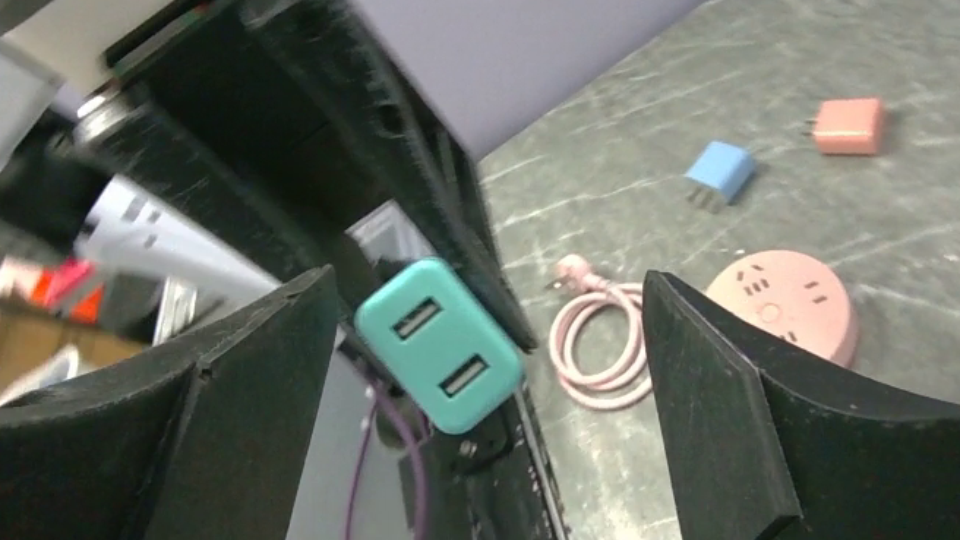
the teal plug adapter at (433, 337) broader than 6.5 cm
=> no
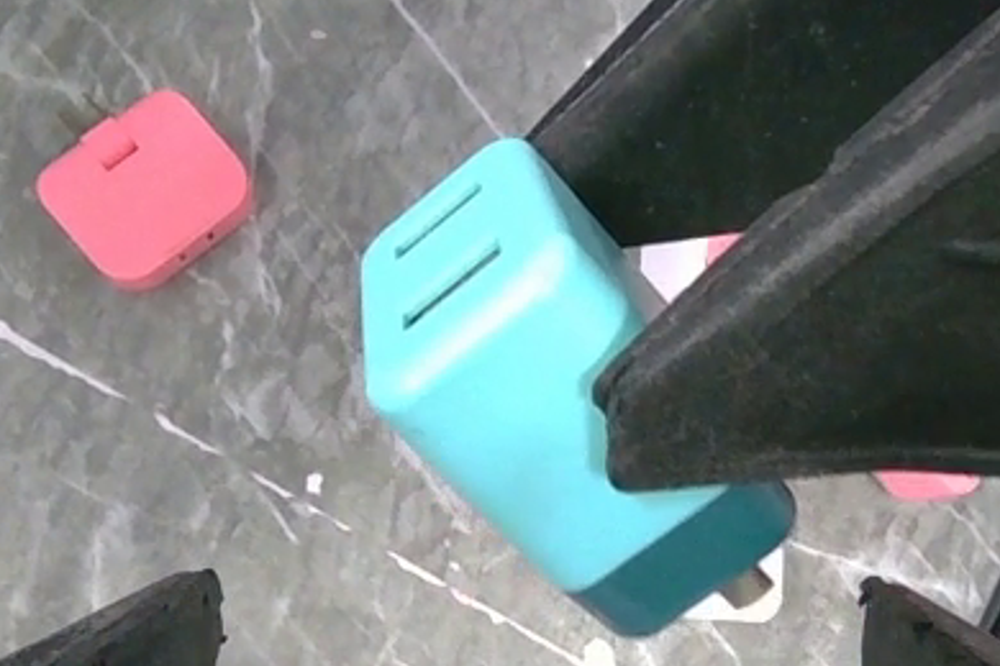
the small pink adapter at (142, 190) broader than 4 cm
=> yes
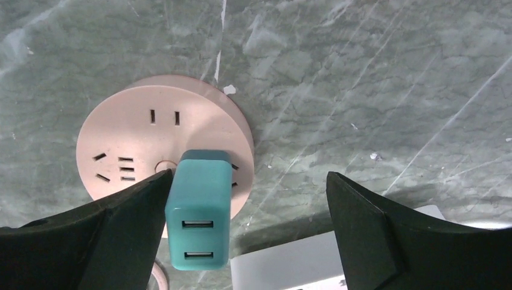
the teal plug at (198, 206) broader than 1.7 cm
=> yes
